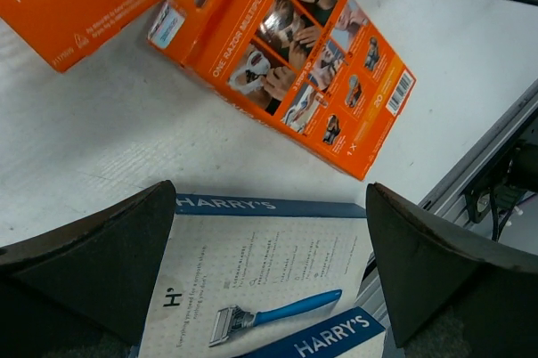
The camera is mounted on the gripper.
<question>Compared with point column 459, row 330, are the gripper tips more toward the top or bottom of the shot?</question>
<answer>top</answer>
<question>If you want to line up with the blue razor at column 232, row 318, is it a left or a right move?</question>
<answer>left</answer>
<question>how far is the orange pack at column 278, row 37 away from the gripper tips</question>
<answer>9.7 cm</answer>
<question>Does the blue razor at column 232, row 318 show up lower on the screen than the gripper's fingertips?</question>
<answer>yes</answer>
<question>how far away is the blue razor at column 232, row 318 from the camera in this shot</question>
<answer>24.0 cm</answer>
